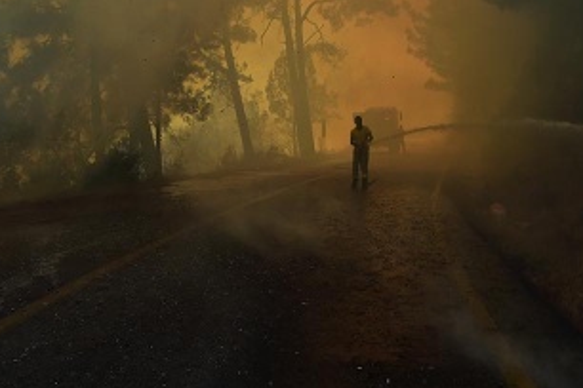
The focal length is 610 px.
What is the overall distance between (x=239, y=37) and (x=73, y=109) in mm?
6919

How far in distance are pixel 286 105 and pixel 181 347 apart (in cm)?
4165

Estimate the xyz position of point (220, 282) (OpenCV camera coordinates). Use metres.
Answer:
(-0.69, 0.83, 5.98)

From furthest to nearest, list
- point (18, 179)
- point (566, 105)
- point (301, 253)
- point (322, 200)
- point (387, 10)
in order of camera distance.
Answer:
point (387, 10), point (18, 179), point (566, 105), point (322, 200), point (301, 253)

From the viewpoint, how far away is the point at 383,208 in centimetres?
1027

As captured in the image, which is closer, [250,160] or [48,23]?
[48,23]

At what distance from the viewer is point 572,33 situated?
14.9 metres

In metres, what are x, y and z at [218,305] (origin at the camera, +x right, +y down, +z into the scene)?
(-0.63, 0.93, 5.34)

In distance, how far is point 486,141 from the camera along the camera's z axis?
786 inches

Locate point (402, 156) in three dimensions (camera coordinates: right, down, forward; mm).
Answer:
(4137, -1437, 22982)

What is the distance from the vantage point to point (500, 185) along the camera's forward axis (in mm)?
11774

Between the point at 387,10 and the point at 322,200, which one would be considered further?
the point at 387,10

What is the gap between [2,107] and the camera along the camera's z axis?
1605 centimetres

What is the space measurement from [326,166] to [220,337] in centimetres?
1507

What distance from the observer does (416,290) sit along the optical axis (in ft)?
19.2

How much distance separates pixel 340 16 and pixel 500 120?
9.78 m

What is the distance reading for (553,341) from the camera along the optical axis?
4.63 meters

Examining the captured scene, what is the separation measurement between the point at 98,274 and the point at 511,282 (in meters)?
4.02

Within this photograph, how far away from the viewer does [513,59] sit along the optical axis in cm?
2282

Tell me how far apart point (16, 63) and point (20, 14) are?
1.41 m

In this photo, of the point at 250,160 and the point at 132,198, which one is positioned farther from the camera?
the point at 250,160

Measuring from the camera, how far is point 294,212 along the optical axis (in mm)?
9840

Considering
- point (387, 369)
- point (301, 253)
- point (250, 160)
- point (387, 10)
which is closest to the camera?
point (387, 369)
